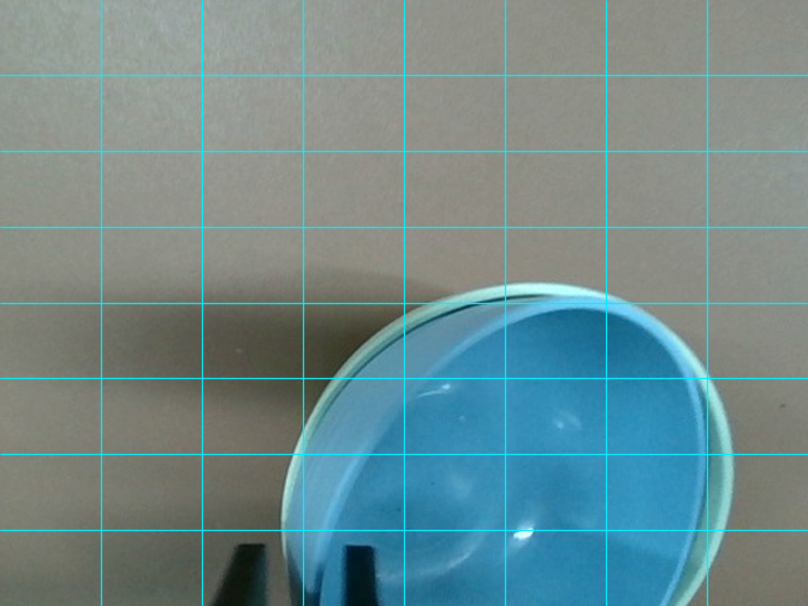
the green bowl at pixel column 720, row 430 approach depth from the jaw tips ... 6.3 centimetres
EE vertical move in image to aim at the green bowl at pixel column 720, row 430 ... up
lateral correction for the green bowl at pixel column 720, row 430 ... right 13.8 centimetres
